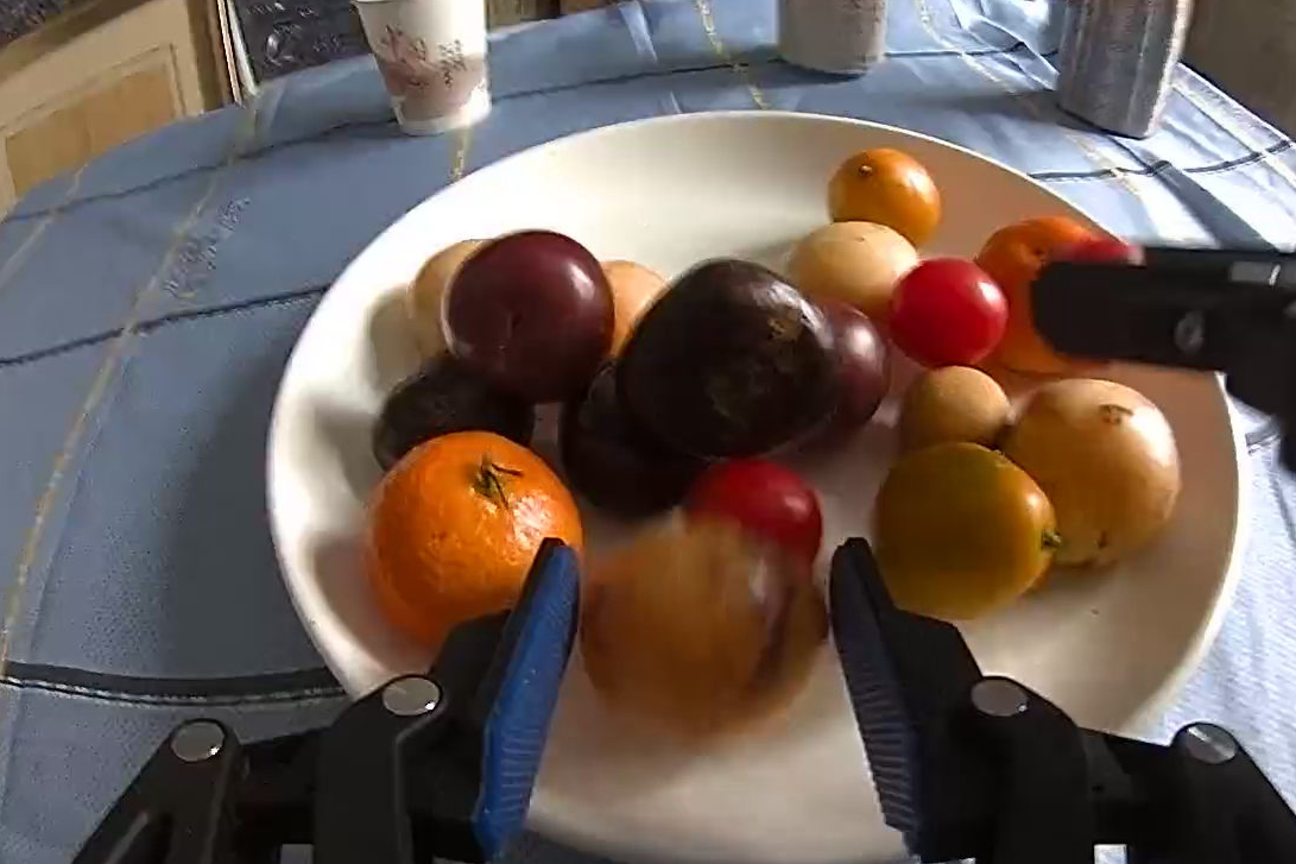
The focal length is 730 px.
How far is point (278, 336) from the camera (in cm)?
24.3
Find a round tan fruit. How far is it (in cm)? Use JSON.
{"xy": [1102, 451], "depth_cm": 14.2}
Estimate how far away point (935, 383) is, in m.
0.171
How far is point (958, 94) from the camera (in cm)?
38.1
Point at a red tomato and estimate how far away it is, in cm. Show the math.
Pixel: (944, 311)
Opposite edges: (947, 258), (947, 365)
Span in pixels = 365 - 258 = 107 px
Physical span: about 2.8 cm
Distance from the camera = focal length * physical span / span in pixels = 730 * 2.8 / 107 = 19.1 cm
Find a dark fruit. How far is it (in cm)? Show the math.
Pixel: (529, 307)
Opposite edges: (461, 265), (603, 360)
Span in pixels = sqrt((603 - 461)^2 + (360 - 265)^2) = 171 px
Physical span: about 3.8 cm
Distance from the camera = focal length * physical span / span in pixels = 730 * 3.8 / 171 = 16.2 cm
